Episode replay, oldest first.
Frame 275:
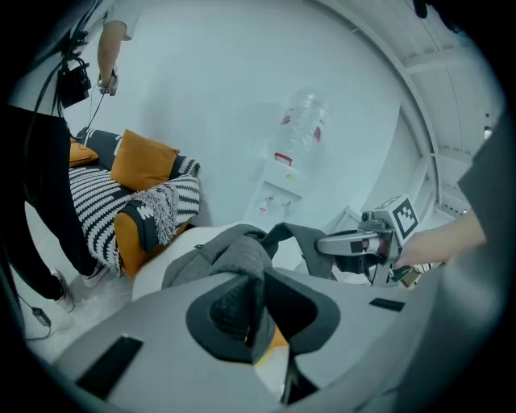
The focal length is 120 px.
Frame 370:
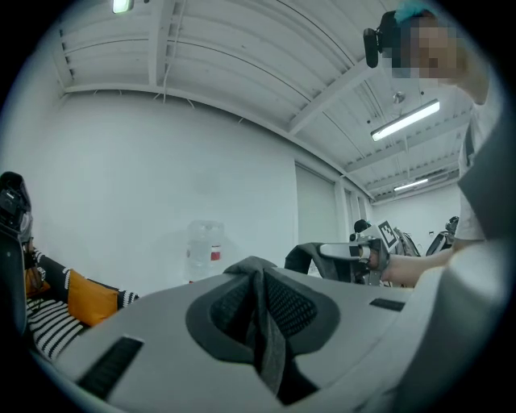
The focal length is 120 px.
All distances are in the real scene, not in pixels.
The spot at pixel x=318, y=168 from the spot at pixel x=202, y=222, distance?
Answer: approximately 2423 millimeters
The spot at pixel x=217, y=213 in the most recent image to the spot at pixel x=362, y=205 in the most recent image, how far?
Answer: approximately 4695 millimeters
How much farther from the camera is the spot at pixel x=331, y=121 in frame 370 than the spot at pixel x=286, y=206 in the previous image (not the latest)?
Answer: 806 millimeters
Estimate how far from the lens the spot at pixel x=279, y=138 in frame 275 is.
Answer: approximately 623 millimeters
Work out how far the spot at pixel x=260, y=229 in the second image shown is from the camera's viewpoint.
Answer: approximately 1270 millimeters
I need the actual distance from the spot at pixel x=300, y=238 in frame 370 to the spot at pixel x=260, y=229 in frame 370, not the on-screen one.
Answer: approximately 818 millimeters
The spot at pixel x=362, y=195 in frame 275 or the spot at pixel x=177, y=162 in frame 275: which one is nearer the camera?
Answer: the spot at pixel x=177, y=162 in frame 275
